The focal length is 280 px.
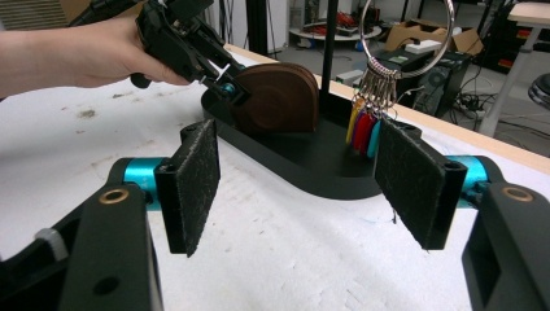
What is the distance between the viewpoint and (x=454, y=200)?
0.239 ft

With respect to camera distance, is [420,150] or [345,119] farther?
[345,119]

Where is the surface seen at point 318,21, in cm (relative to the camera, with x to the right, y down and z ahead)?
(44.8, -137.7, 288.9)

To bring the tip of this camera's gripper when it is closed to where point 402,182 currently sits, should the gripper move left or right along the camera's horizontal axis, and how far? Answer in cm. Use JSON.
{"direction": "right", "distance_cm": 3.2}

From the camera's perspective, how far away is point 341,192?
27.0cm

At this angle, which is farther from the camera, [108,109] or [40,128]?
[108,109]

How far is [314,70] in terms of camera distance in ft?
7.582

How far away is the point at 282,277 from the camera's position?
0.213m

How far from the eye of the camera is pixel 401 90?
155.4 cm

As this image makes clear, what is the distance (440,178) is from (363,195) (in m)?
0.210

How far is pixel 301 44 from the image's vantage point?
2919 millimetres

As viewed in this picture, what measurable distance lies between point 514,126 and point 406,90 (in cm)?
67.8

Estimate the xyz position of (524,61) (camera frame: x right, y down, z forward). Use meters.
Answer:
(1.185, -0.445, 1.329)

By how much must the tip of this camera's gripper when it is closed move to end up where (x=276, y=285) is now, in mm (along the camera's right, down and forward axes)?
(-7, 90, 96)

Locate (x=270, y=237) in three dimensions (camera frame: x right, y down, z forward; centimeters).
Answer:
(-0.4, 7.1, 24.3)

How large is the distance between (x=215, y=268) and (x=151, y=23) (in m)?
0.233

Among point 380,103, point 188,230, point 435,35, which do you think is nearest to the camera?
point 188,230

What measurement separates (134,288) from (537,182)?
15.29 inches

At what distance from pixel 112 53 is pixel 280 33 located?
2503 millimetres

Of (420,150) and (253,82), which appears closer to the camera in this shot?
(420,150)

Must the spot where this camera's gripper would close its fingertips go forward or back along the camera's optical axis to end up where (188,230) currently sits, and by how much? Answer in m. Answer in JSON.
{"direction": "back", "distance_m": 0.033}

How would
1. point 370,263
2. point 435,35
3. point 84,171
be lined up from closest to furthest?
point 370,263, point 84,171, point 435,35

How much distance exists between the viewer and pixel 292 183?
294mm

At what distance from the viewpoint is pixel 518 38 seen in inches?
81.70

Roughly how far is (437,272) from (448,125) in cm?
27.0

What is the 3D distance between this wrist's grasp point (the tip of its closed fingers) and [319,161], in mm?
216

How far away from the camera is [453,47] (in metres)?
2.072
